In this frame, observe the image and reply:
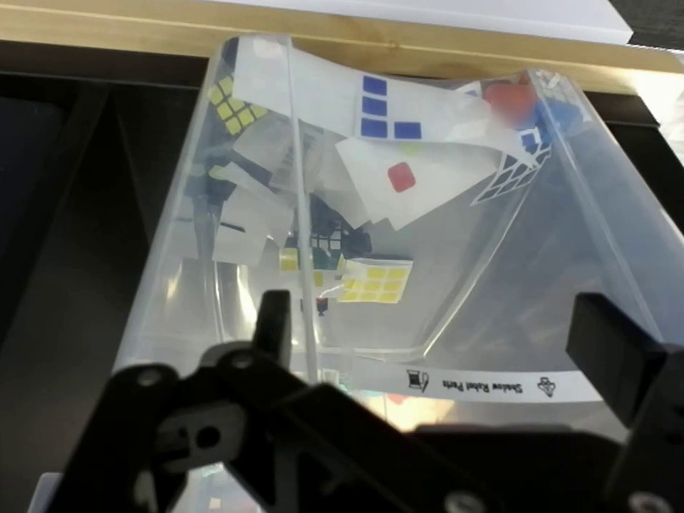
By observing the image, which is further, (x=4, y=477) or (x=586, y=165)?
(x=586, y=165)

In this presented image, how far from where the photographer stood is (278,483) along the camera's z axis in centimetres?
9.9

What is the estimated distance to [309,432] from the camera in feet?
0.283

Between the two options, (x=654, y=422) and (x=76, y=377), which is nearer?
(x=654, y=422)

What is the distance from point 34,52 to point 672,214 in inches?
16.19

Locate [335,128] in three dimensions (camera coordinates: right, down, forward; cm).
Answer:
(-0.4, -6.8, 27.8)

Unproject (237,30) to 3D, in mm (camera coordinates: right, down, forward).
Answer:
(-68, -148, 342)

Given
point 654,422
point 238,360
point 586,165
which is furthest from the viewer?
point 586,165

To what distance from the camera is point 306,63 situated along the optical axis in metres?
0.293

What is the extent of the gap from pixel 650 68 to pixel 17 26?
0.437 metres

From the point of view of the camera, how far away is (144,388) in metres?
0.102

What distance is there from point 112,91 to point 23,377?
18.1 centimetres

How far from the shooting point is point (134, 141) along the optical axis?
0.350 metres

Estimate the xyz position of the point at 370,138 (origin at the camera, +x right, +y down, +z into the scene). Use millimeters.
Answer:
(15, -63, 281)

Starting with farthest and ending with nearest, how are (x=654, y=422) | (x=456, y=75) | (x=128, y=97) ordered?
(x=456, y=75) > (x=128, y=97) > (x=654, y=422)

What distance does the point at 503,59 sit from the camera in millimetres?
367

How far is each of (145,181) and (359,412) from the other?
32.6cm

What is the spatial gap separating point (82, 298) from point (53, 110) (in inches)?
4.92

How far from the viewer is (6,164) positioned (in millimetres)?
296

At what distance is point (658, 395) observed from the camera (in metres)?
0.099

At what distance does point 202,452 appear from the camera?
0.373 ft

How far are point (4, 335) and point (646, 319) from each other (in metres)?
0.267

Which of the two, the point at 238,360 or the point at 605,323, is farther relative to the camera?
the point at 605,323
